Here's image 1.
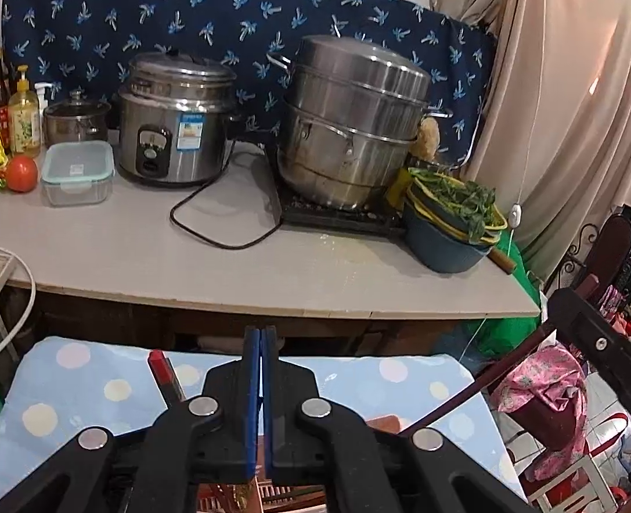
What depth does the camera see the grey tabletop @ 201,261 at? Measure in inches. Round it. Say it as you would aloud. Twenty-two inches.
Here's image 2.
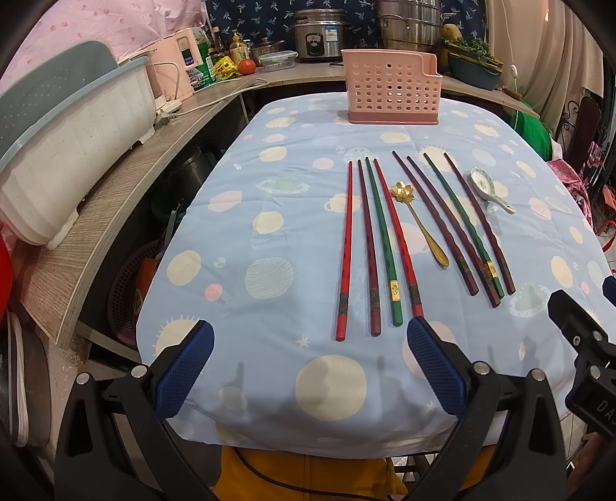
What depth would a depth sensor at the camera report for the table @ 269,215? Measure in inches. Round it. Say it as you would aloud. Eleven inches.
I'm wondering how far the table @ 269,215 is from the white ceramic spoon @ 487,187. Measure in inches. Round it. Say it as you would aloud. Twelve inches.
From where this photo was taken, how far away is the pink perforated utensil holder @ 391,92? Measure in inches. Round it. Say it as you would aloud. Thirteen inches.
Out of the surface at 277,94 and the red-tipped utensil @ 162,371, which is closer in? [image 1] The red-tipped utensil @ 162,371.
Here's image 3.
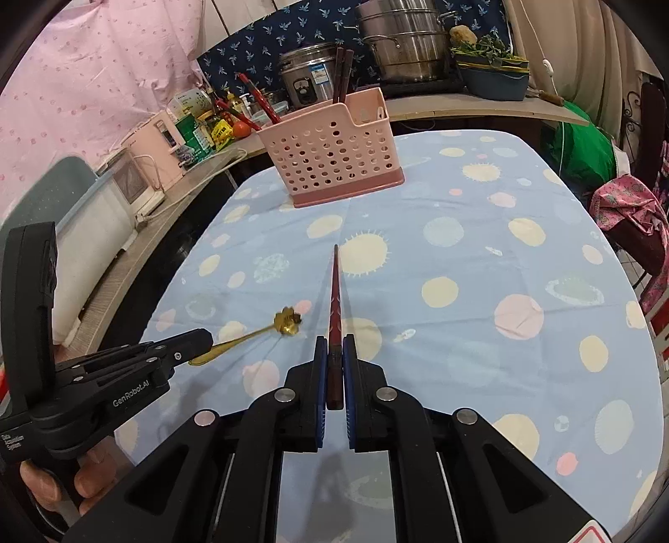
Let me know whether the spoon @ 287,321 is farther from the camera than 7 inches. Yes.
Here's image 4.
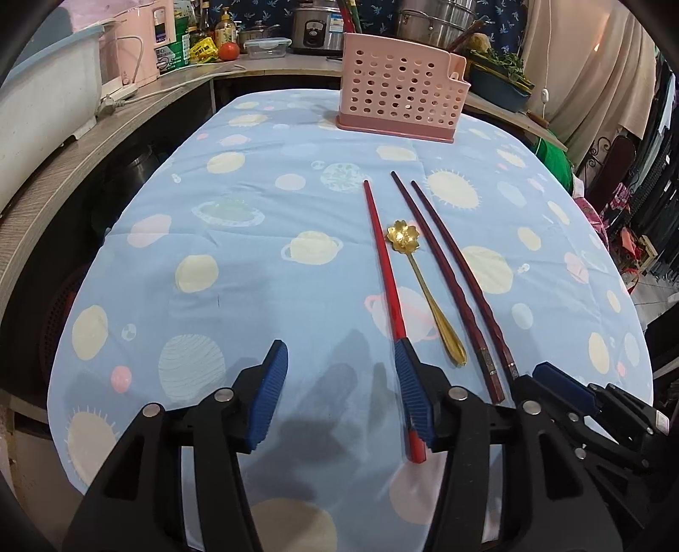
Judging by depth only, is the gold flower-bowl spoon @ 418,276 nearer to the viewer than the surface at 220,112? Yes.
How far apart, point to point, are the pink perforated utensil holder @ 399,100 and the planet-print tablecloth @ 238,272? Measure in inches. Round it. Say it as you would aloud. Twelve inches.
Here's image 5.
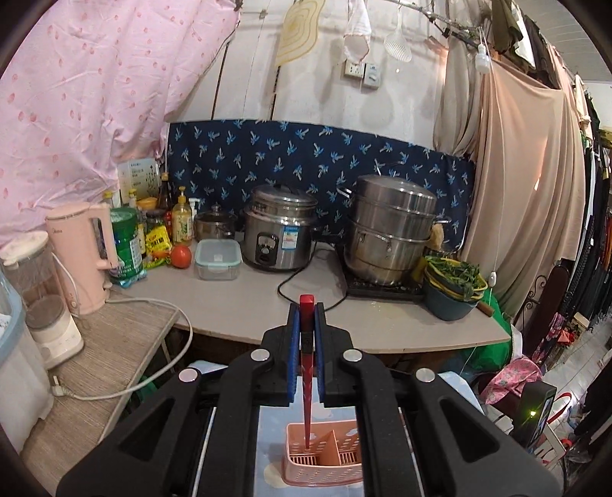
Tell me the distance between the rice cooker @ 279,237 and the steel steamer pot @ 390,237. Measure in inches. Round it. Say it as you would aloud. Thirteen inches.
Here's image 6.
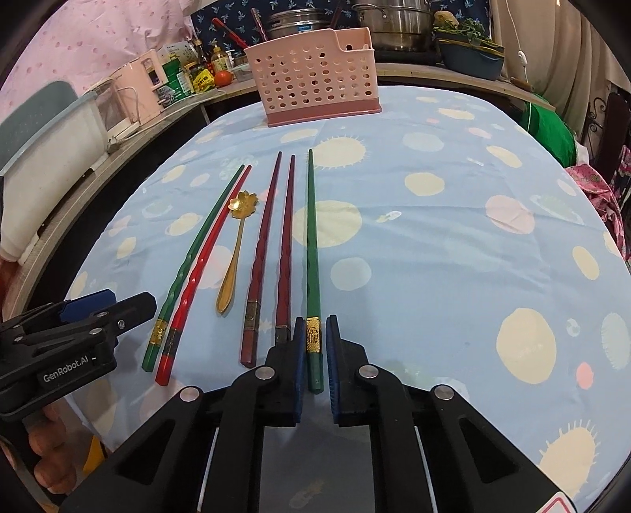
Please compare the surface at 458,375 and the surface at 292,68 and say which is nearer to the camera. The surface at 458,375.
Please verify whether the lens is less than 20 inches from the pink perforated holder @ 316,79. Yes.
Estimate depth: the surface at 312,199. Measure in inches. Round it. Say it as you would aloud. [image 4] Nine inches.
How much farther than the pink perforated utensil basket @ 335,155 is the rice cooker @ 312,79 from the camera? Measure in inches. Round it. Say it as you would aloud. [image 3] Fourteen inches.
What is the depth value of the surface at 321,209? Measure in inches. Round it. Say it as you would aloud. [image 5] Forty inches.
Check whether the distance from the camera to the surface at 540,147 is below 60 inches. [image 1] Yes.
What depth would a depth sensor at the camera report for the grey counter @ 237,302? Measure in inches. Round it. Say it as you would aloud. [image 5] Twenty-four inches.
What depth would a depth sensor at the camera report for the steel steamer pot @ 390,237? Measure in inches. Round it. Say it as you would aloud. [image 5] Twenty-five inches.
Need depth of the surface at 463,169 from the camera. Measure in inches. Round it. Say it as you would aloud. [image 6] Eight inches.
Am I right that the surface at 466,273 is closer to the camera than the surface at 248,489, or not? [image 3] No.
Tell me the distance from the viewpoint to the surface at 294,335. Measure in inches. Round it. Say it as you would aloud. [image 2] Seven inches.
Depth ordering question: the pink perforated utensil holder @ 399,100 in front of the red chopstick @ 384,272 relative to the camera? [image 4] No.
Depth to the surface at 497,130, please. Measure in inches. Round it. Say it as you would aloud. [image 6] Ten inches.
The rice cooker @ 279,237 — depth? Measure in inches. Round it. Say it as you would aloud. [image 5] Twenty-nine inches.
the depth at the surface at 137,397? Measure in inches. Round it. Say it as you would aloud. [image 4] Four inches.
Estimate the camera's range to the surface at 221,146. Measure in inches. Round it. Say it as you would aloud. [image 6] Thirteen inches.
